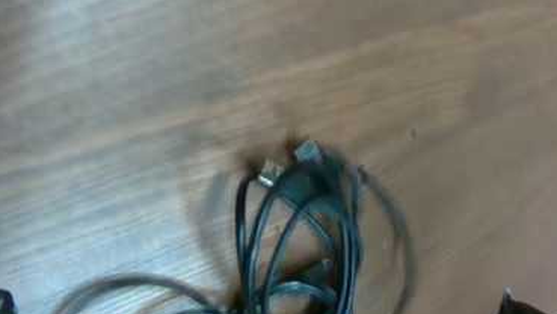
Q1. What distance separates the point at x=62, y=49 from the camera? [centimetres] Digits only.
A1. 20.6

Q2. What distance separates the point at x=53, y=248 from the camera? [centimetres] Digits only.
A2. 23.1

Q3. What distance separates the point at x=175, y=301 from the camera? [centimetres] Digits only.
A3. 27.4

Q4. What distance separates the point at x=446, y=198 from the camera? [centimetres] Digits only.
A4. 35.6

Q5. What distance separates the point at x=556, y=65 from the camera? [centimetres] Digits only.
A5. 37.0

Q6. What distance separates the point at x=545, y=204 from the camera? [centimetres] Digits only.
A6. 42.0

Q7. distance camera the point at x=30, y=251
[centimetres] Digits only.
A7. 22.6

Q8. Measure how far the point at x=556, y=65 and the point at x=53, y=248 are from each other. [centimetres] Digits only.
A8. 36.2

